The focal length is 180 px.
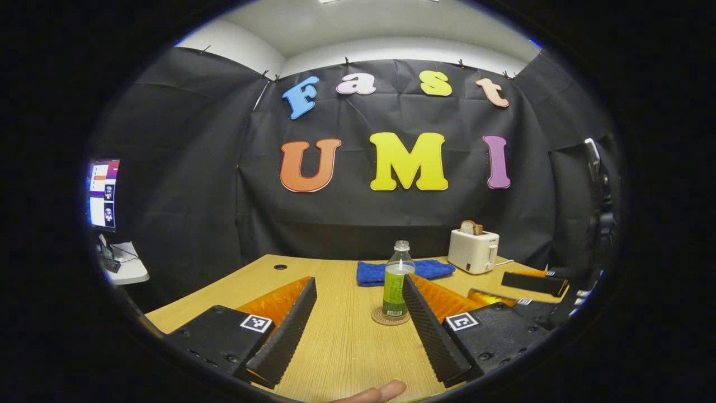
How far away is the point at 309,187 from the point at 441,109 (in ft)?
2.442

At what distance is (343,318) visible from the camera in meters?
0.291

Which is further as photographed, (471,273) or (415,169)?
(415,169)

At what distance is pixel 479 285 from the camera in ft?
1.242

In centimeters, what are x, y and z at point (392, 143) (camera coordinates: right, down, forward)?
(14.2, -28.8, 68.9)

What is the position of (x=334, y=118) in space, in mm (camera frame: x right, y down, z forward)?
(-108, -453, 736)

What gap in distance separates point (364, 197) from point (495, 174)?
0.635m

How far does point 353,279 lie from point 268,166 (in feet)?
2.129

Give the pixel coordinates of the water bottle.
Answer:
[396, 282]

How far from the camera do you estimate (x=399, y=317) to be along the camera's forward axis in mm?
279

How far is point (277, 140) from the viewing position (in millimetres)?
747

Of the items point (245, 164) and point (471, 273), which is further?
point (245, 164)

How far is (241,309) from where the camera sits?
7.6cm

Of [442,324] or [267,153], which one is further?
[267,153]

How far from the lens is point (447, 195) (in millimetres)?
666

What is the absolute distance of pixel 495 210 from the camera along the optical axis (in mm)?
653

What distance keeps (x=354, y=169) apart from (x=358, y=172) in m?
0.019

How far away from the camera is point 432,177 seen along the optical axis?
2.208 ft
